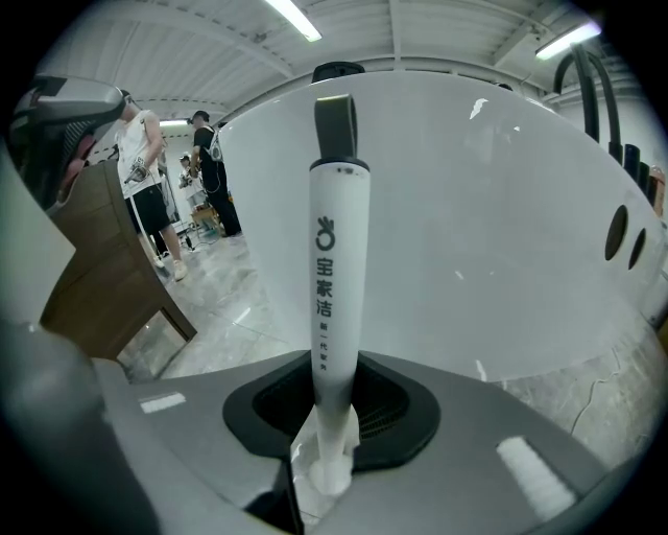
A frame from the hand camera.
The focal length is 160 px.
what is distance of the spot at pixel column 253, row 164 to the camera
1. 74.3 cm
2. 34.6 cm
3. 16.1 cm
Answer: 3
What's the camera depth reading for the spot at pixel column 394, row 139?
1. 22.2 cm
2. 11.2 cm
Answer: 2
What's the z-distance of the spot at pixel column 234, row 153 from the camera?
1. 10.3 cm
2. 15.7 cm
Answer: 2
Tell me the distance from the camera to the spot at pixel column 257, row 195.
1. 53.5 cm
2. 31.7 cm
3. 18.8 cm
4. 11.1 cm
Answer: 3
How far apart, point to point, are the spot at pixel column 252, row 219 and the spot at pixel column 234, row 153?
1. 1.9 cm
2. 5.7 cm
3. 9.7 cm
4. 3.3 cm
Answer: 3
